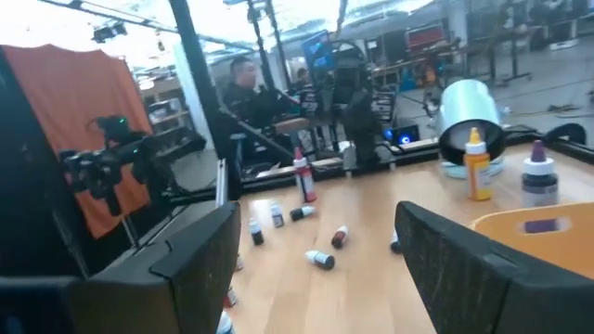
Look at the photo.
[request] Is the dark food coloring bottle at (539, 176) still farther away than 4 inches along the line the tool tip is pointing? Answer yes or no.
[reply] Yes
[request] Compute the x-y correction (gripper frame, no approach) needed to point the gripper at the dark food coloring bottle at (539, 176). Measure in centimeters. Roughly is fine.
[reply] Right by 29 centimeters, down by 8 centimeters
